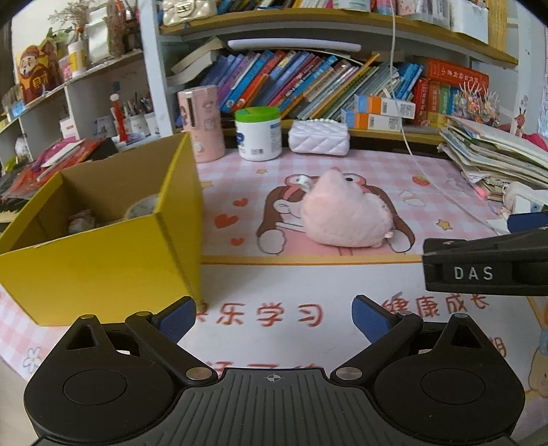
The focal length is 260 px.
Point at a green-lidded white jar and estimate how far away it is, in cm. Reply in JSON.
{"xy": [259, 134], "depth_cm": 45.9}
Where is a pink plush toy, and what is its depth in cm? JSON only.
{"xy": [343, 213], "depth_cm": 25.4}
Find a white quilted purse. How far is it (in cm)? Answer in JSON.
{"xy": [319, 136], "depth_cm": 47.1}
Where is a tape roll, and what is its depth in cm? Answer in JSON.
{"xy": [144, 206], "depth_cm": 33.0}
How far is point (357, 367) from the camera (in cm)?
6.2
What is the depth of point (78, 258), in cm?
16.1
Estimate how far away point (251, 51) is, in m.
0.503
